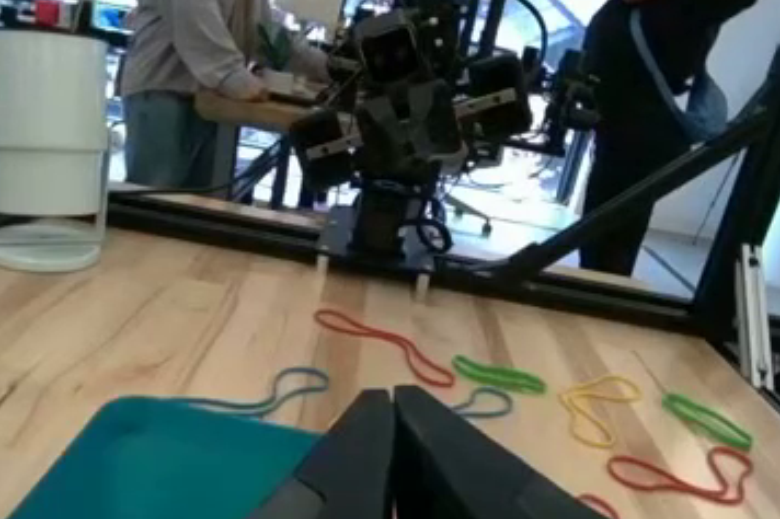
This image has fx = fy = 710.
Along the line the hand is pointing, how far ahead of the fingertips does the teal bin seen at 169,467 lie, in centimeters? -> Estimated 19.5 centimeters.
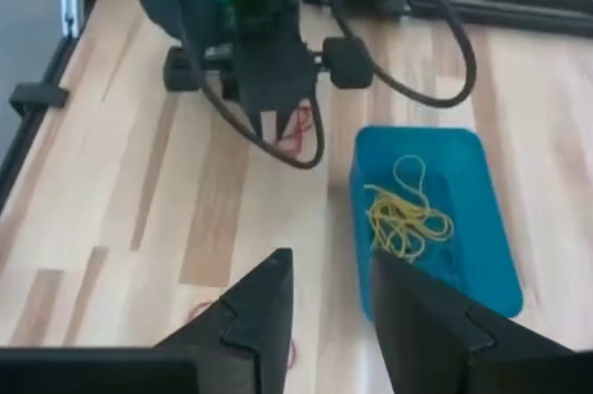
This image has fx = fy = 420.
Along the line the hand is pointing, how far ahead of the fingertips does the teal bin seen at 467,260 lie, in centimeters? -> Estimated 27.1 centimeters.
